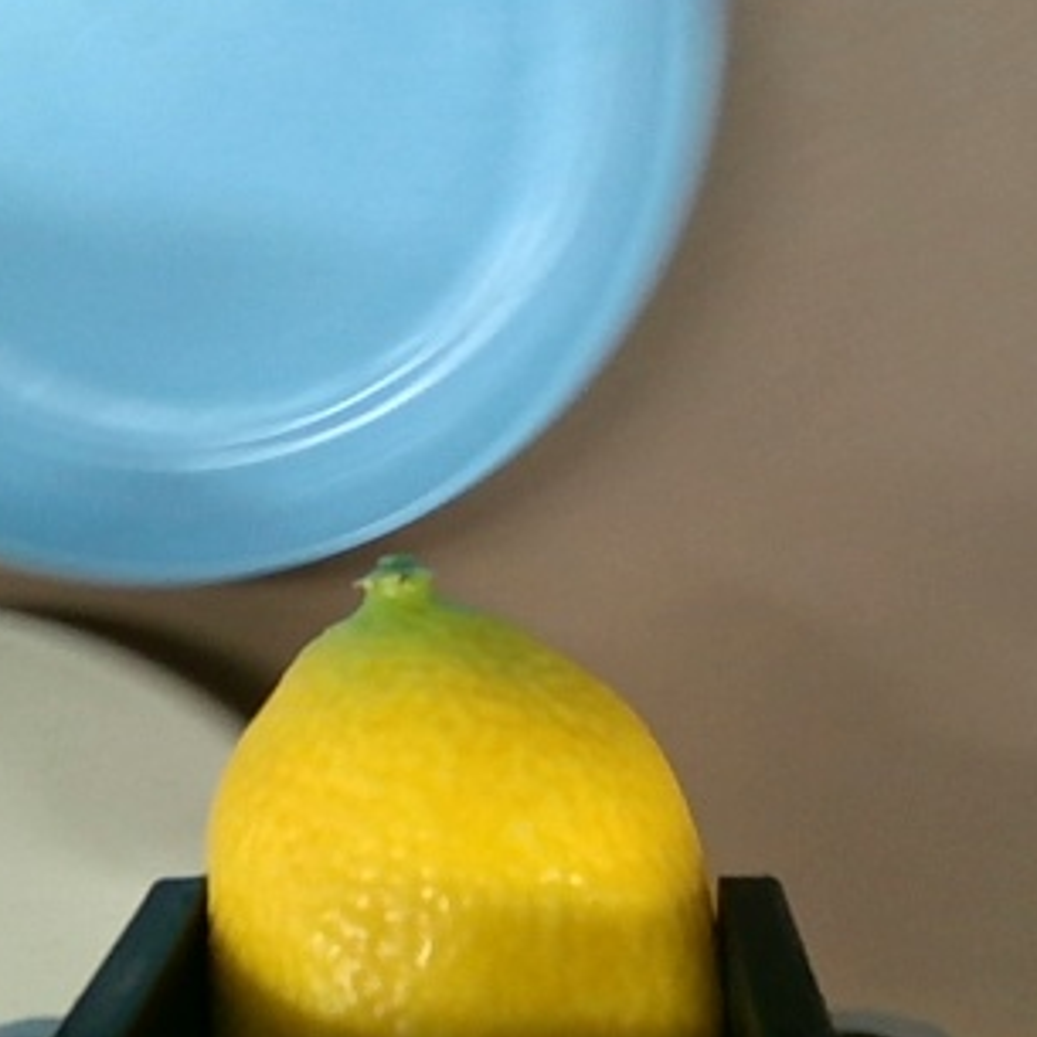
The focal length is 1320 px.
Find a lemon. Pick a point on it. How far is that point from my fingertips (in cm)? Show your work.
Where the fingertips would meet: pixel (469, 926), depth ~ 16.4 cm
Lemon: pixel (460, 892), depth ~ 13.2 cm
Ahead = object depth - fingertip depth = 13.2 - 16.4 = -3.2 cm
Right of the fingertips ~ 0.1 cm
Down from the fingertips ~ -1.5 cm
Total distance = sqrt(ahead**2 + right**2 + down**2) = sqrt((-3.2)**2 + 0.1**2 + (-1.5)**2) = 3.5 cm
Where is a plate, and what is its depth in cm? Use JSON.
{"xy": [134, 66], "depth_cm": 23.8}
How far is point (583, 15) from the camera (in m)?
0.225
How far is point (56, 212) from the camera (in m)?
0.244
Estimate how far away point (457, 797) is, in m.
0.136
